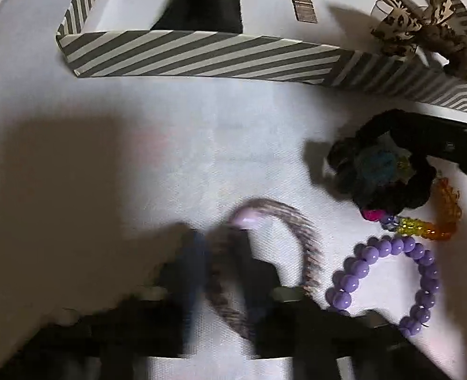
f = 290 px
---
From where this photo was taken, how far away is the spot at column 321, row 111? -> around 15.6 centimeters
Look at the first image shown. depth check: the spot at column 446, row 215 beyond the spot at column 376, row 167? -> yep
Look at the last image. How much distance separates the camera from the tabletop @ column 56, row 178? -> around 12.8 centimeters
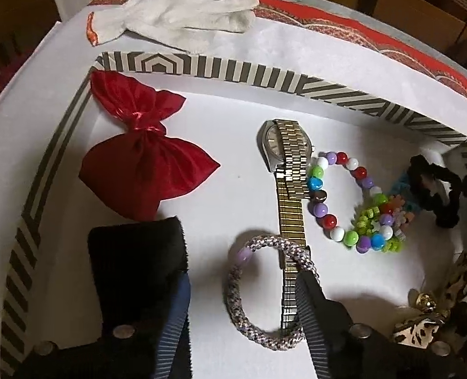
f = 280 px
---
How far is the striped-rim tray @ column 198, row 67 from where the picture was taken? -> around 18.2 centimeters
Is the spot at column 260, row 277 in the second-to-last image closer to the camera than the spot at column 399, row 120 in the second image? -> yep
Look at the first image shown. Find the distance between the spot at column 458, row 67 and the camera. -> around 14.7 centimeters
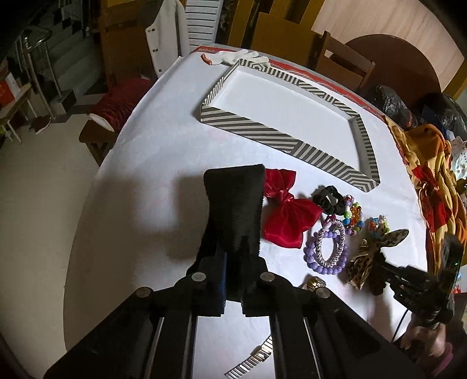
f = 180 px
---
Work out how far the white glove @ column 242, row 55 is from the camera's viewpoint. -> around 39.6 centimeters
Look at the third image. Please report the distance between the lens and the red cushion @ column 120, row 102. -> around 66.2 centimeters
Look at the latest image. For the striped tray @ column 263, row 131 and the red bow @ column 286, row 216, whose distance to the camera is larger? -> the striped tray
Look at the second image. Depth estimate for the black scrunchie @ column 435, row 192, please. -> around 18.4 centimeters
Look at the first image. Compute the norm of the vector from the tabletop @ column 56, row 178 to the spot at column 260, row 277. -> around 11.1 centimeters
